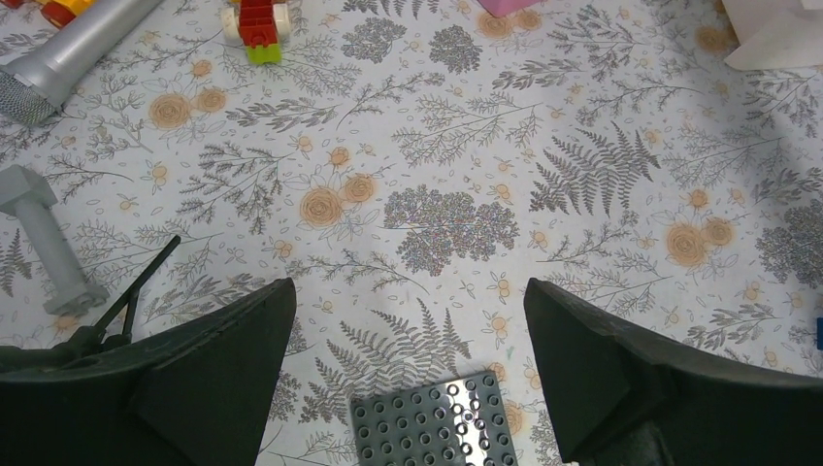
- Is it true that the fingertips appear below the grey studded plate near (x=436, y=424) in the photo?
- no
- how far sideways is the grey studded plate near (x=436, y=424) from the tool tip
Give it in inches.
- 0.8 in right
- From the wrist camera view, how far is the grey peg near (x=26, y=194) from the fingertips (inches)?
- 15.2 in
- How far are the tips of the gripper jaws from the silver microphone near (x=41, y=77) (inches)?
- 16.8 in
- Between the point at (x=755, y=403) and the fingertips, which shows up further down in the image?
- the point at (x=755, y=403)
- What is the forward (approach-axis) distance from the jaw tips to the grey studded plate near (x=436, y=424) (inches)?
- 0.9 in
